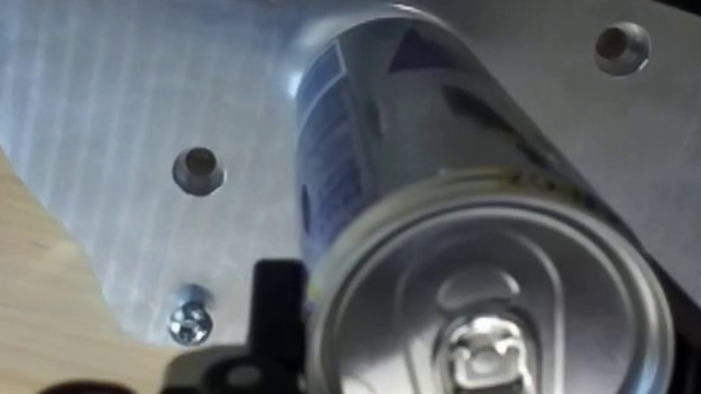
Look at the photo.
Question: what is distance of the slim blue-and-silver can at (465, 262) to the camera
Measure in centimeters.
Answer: roughly 14 centimeters

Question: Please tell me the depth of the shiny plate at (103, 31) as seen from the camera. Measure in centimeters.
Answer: roughly 26 centimeters

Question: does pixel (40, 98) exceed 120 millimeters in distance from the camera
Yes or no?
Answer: yes

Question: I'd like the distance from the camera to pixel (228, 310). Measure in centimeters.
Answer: roughly 29 centimeters

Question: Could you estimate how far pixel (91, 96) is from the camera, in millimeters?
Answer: roughly 266 millimeters

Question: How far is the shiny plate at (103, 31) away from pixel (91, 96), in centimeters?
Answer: roughly 2 centimeters

